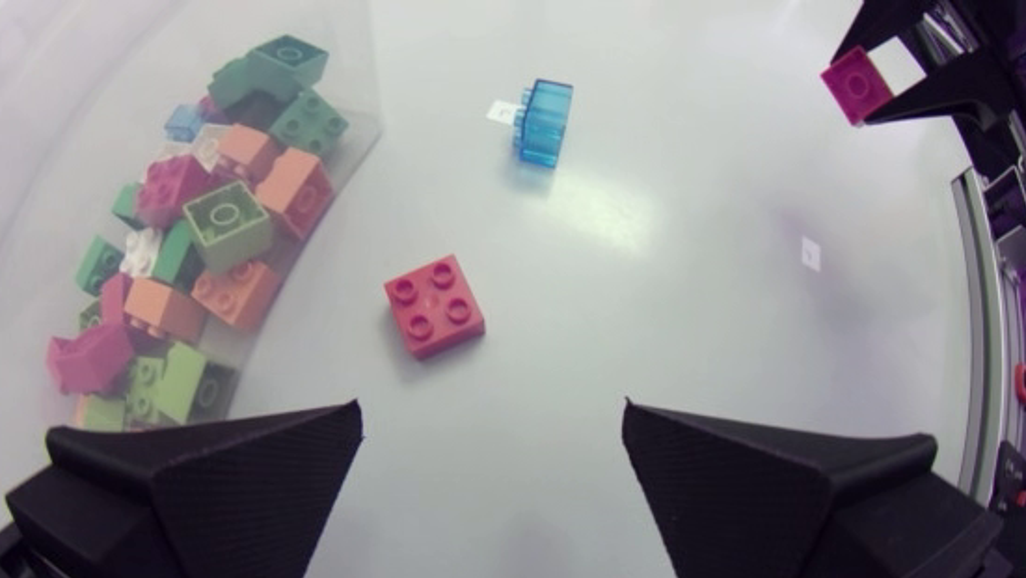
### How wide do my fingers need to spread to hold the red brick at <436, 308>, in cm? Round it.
3 cm

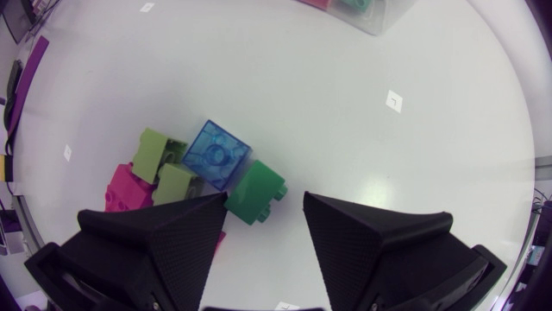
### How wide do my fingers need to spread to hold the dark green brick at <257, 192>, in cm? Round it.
2 cm

